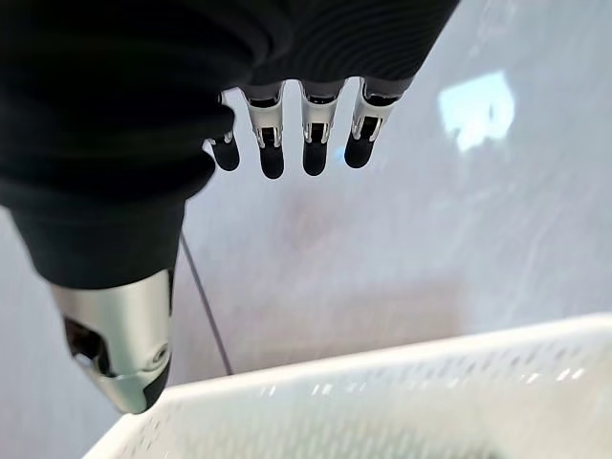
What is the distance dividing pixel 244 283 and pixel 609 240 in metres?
0.471

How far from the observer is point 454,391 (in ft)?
0.808

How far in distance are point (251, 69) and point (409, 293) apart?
40.1 cm

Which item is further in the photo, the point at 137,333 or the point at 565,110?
the point at 565,110

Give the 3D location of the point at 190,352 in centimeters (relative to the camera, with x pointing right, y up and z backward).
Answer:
(-17.6, -19.1, -53.2)

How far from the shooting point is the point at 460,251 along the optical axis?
1.274ft

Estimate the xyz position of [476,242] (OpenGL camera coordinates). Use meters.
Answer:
(0.235, 0.002, -0.382)

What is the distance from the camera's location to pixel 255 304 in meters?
0.483

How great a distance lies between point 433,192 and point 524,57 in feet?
0.581

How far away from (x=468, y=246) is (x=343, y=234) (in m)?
0.157

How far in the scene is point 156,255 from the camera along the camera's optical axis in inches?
2.25

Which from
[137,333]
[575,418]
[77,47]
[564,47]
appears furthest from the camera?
[564,47]

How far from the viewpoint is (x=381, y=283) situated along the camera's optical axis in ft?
1.380

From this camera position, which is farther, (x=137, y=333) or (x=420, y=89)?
(x=420, y=89)

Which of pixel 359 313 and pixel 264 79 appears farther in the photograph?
pixel 359 313

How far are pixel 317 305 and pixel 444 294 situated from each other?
17.2cm

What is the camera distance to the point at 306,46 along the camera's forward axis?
70 mm

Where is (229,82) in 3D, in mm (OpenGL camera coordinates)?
(-12, 31, -59)

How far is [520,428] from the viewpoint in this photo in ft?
0.768

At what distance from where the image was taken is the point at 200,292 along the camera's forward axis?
512 millimetres

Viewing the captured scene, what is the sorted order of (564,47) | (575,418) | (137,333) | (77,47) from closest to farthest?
1. (77,47)
2. (137,333)
3. (575,418)
4. (564,47)

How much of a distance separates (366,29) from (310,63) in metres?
0.015

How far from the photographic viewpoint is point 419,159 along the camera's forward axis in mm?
389
